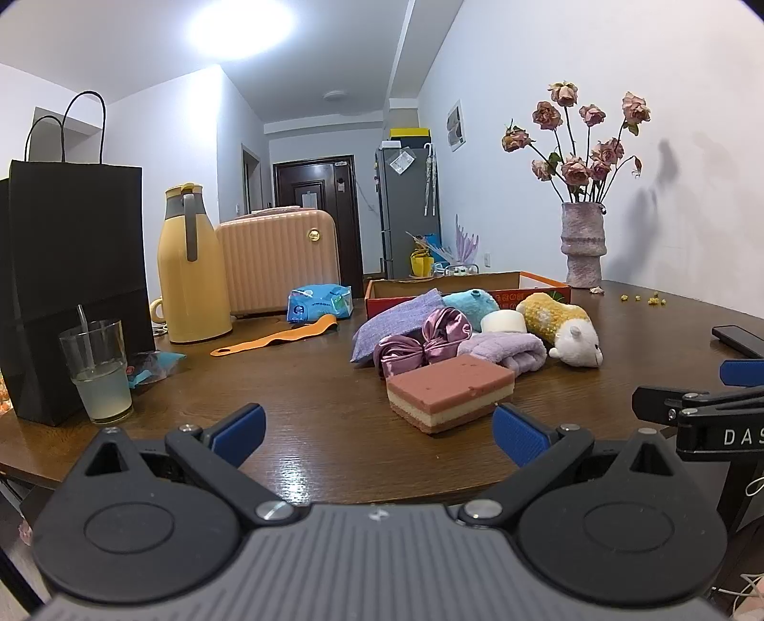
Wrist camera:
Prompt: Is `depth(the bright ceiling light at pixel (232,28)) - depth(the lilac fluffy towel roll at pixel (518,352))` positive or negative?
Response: Positive

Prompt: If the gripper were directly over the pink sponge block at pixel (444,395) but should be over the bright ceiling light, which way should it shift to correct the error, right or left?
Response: Left

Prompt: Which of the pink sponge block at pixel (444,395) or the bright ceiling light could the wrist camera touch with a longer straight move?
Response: The bright ceiling light

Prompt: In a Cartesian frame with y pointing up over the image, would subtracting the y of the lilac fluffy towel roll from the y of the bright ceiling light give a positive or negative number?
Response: Positive

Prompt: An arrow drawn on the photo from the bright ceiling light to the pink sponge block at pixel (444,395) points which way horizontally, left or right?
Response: Right

